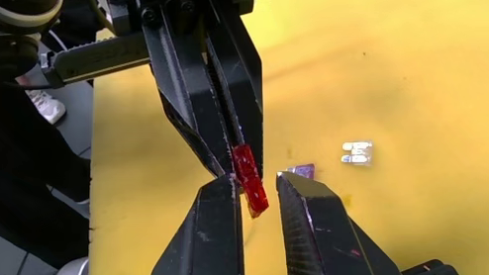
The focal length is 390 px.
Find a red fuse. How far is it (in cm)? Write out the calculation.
Pixel: (248, 182)
Edges: (238, 145), (261, 213)
Size in the image = sqrt((261 - 238)**2 + (213 - 145)**2) = 72 px
Physical size ~ 1.9 cm
Depth = focal length * physical size / size in the image = 390 * 1.9 / 72 = 10.3 cm
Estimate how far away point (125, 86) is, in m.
0.37
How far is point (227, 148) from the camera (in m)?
0.11
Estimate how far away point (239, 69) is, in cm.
12.3
